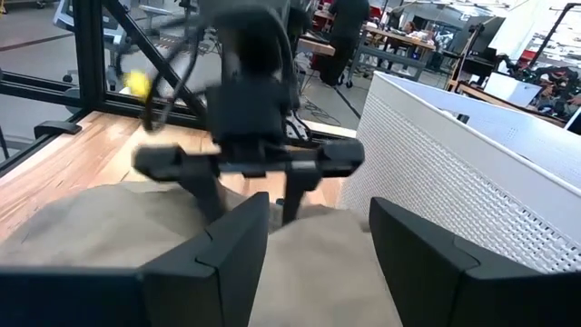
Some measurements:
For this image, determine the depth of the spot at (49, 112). Approximately 52.6 centimetres
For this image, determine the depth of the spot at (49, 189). Approximately 36.6 centimetres
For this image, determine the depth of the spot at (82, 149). Approximately 45.5 centimetres
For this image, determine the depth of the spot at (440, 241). Approximately 6.9 centimetres
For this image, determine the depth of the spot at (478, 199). Approximately 21.7 centimetres
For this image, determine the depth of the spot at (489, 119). Approximately 45.6 centimetres
